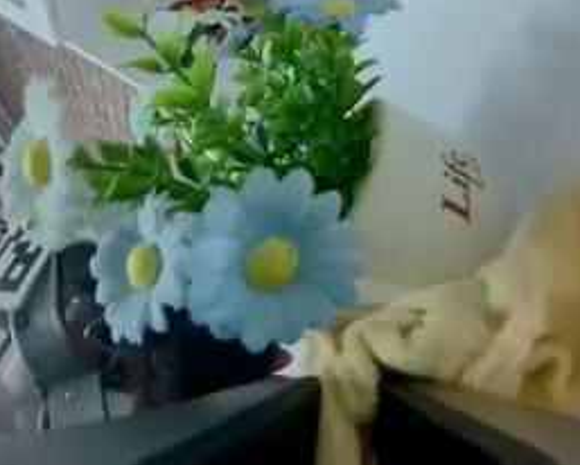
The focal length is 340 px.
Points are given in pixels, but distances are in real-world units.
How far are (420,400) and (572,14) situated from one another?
26.5 cm

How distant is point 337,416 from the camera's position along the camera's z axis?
10.3cm

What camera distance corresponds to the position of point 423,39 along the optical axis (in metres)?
0.38

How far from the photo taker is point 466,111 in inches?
9.47

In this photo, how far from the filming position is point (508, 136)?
0.19m

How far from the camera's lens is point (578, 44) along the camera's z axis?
0.493 feet

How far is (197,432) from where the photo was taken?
0.226 ft

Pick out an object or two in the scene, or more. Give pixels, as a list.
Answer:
- cream flower pot (420, 211)

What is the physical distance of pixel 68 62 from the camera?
4.066ft

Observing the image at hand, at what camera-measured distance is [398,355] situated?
0.10m

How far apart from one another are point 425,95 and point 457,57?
51 millimetres

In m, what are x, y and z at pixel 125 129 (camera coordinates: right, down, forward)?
(-0.830, -0.496, 1.607)

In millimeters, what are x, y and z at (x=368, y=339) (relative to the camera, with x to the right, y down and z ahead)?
(25, 35, 106)
